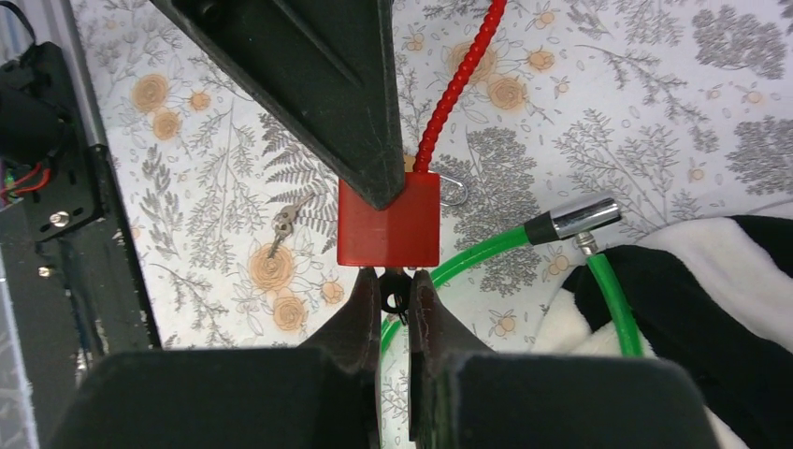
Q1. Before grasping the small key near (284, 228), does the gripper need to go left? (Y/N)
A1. Y

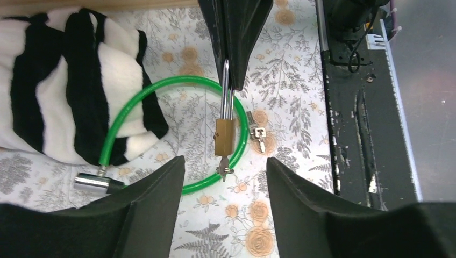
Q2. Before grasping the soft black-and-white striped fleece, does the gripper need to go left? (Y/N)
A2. Y

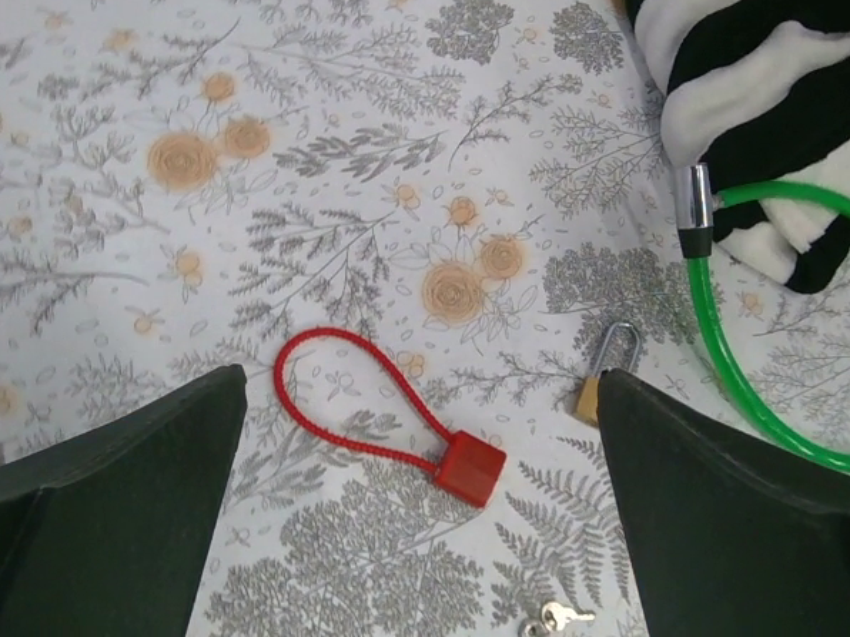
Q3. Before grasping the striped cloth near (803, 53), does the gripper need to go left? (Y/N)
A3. N

